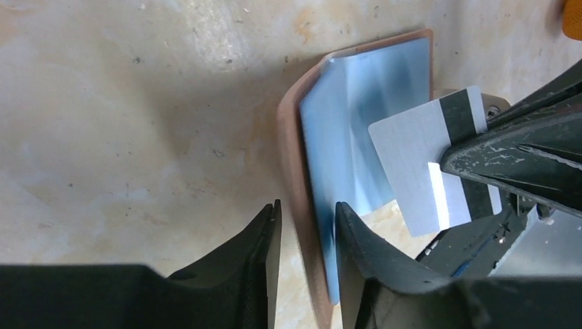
Taking 8 cm as the threshold, is the surface at [165, 84] beyond it from the camera?
Answer:
Yes
How far from the surface at [61, 154] is the surface at [290, 9]? Roughly is fine.
Answer:
That's roughly 11 cm.
Find the distance between the surface at [290, 9] and the camera. Roughly is fine.
Answer:
I'd say 15 cm.
Need depth of the surface at [148, 84] from the camera. Roughly is fine.
Answer:
Depth: 13 cm.
the camera and the surface at [287, 189] more than 40 cm apart?
Answer:
No
Of the surface at [67, 81] and the surface at [355, 192], which is a longer way from the camera?
Answer:
The more distant is the surface at [355, 192].
What's the distance to the surface at [61, 154] from the camera position? Roughly is fine.
Answer:
The camera is 12 cm from the surface at [61, 154].
